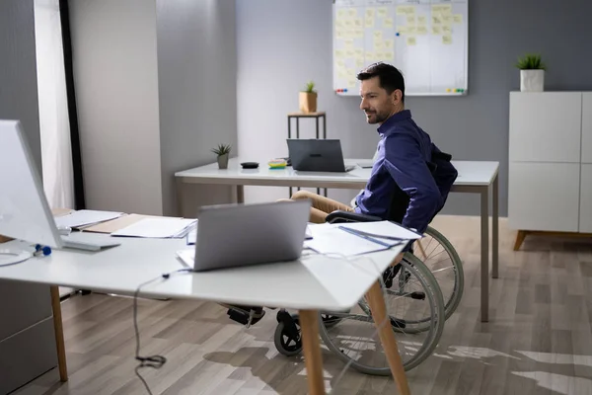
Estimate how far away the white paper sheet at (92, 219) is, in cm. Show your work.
Edge pixels: (58, 227), (121, 212)
True size ≈ 25.4 cm
Apparent size = sqrt((121 - 58)^2 + (227 - 212)^2) = 65 px
Focal length ≈ 800 px
Distance from the camera = focal length * true size / apparent size = 800 * 25.4 / 65 = 312.6 cm
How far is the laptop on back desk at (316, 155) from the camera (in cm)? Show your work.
Edge pixels: (288, 154), (343, 155)
True size ≈ 30.7 cm
Apparent size = sqrt((343 - 288)^2 + (155 - 154)^2) = 55 px
Distance from the camera = focal length * true size / apparent size = 800 * 30.7 / 55 = 446.5 cm
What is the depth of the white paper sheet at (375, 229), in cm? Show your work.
Edge pixels: (338, 224), (421, 235)
True size ≈ 29.1 cm
Apparent size = sqrt((421 - 338)^2 + (235 - 224)^2) = 84 px
Distance from the camera = focal length * true size / apparent size = 800 * 29.1 / 84 = 277.1 cm
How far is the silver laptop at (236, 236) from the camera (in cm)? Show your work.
Edge pixels: (177, 254), (304, 240)
True size ≈ 36.7 cm
Apparent size = sqrt((304 - 177)^2 + (254 - 240)^2) = 128 px
Distance from the camera = focal length * true size / apparent size = 800 * 36.7 / 128 = 229.4 cm
